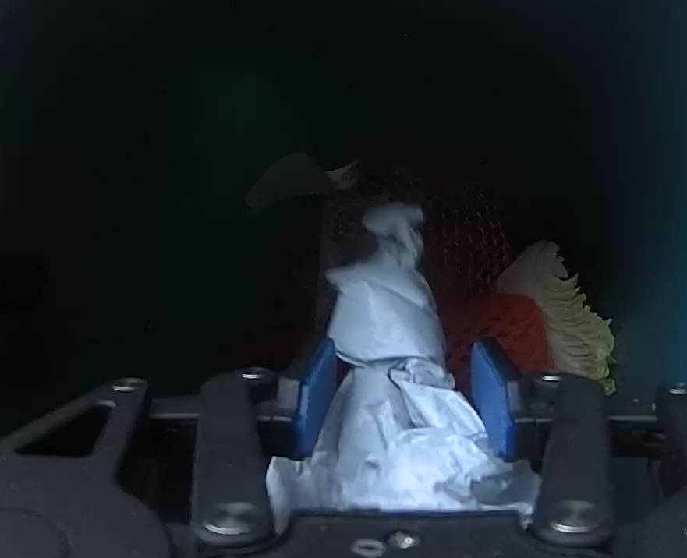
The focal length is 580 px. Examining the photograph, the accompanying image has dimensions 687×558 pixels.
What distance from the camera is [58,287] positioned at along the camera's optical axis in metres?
0.22

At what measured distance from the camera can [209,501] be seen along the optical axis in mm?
66

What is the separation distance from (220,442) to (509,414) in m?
0.05

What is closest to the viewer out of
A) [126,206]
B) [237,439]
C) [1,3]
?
[237,439]

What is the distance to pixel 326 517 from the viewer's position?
6.2 cm

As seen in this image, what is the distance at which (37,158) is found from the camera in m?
0.19

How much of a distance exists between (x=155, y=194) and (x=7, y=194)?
0.262ft

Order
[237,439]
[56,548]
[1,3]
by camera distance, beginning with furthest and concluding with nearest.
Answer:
1. [1,3]
2. [237,439]
3. [56,548]

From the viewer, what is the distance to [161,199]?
260 millimetres

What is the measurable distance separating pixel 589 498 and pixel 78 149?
211 millimetres

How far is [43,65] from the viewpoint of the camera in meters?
0.17

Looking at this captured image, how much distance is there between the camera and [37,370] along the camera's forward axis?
209 mm

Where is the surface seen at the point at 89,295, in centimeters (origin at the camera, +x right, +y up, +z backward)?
(-11.2, -0.9, -23.7)

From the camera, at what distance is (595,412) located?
0.08 metres

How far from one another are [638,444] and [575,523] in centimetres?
3.5

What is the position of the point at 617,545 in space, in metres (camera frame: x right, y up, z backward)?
(0.029, -0.031, -0.054)

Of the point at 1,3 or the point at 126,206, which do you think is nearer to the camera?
the point at 1,3

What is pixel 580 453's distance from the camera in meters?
0.07

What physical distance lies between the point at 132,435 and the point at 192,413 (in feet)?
0.05

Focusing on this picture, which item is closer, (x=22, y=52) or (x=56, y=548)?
(x=56, y=548)

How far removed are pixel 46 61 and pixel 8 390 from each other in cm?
12.1

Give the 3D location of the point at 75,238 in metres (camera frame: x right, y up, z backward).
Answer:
(-0.112, 0.015, -0.221)
